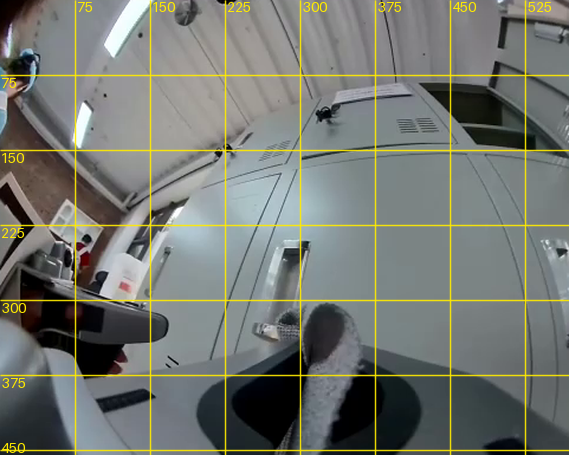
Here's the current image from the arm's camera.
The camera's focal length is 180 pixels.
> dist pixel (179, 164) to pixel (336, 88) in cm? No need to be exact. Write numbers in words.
Two hundred twenty-eight centimetres.
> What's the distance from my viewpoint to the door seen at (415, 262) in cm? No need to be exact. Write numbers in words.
Twelve centimetres.
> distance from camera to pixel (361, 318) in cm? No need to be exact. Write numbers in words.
Twelve centimetres.
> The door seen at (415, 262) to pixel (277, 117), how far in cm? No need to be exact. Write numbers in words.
Sixty-two centimetres.
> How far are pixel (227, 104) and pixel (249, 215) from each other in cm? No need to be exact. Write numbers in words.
One hundred eighty-nine centimetres.
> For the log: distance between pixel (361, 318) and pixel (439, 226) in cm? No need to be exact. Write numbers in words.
Twelve centimetres.
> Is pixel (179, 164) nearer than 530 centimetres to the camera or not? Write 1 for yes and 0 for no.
1
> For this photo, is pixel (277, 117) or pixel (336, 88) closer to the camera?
Pixel (277, 117).
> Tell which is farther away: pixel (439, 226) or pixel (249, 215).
Pixel (249, 215).
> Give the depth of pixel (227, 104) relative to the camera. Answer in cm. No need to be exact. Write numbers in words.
One hundred sixty-four centimetres.
